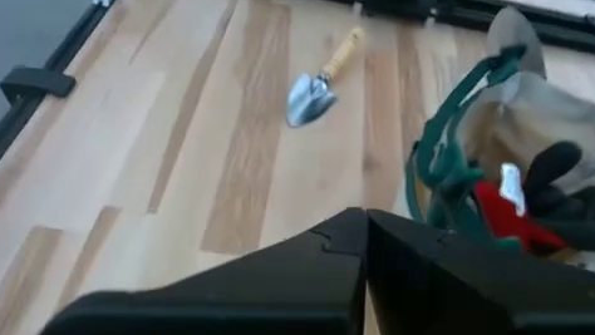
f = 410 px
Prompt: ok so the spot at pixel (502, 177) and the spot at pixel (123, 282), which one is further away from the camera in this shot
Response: the spot at pixel (123, 282)

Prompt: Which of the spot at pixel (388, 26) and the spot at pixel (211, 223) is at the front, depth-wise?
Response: the spot at pixel (211, 223)

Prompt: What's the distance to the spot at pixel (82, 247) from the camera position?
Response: approximately 330 mm

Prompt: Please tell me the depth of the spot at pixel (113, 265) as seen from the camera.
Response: approximately 325 mm

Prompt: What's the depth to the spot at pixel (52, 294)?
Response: approximately 307 mm

